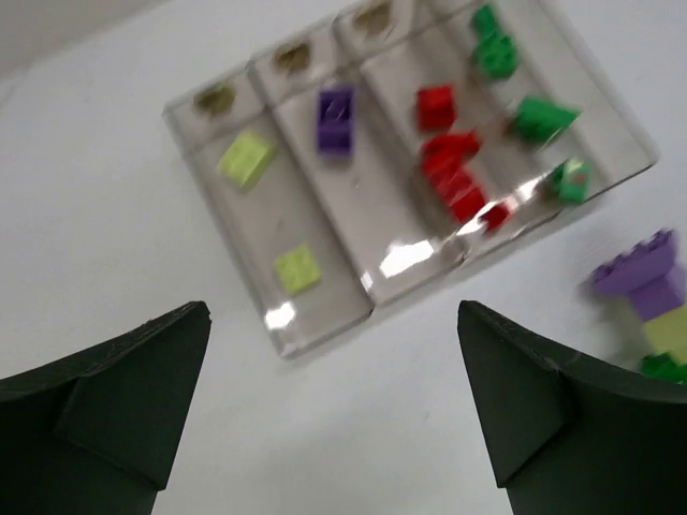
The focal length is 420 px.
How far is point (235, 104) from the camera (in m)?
0.377
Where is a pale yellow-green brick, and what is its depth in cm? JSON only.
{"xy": [667, 329], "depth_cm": 29.2}
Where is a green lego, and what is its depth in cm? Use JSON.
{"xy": [540, 120], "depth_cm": 34.8}
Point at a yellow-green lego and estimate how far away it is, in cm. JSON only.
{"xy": [296, 268], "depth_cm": 35.7}
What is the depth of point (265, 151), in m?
0.378
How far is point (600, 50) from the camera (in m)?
0.388
